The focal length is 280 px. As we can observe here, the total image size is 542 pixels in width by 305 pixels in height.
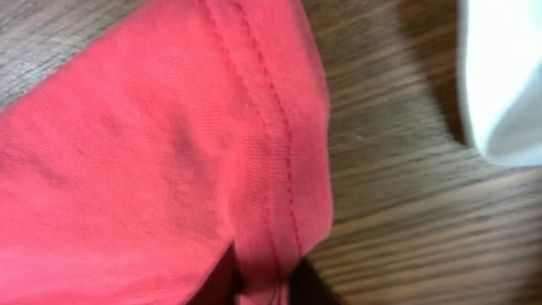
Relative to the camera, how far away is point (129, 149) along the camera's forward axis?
8.3cm

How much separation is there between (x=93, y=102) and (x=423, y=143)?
94 mm

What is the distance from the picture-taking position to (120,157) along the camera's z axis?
85 millimetres

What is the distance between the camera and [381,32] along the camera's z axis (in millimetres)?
66

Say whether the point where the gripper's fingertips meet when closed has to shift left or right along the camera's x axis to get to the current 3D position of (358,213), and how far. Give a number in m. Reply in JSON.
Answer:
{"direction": "right", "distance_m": 0.029}

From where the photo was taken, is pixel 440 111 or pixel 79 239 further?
pixel 79 239

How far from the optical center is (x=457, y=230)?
0.084m

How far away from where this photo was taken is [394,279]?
9.5 cm

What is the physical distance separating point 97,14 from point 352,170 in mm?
83

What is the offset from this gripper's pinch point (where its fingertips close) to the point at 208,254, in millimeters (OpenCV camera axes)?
(-21, 1, 2)

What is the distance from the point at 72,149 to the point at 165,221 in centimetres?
3.7

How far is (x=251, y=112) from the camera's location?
0.247ft

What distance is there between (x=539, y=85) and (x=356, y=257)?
68 millimetres

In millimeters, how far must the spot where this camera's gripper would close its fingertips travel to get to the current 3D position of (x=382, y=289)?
43

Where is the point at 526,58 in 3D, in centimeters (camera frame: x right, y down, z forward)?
(5.6, -2.0, 5.9)

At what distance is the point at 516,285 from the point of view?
0.294ft

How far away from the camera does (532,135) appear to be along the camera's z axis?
0.208 feet

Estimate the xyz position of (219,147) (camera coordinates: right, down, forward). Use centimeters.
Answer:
(-1.4, -0.1, 8.1)

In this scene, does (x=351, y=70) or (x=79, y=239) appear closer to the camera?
(x=351, y=70)

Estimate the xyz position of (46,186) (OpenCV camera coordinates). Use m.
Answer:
(-0.073, 0.012, 0.090)

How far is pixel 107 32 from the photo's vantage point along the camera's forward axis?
7.4 cm

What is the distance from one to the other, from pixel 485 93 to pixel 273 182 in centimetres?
5.6

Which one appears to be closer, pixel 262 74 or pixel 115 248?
pixel 262 74

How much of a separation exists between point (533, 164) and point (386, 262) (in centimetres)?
5.0
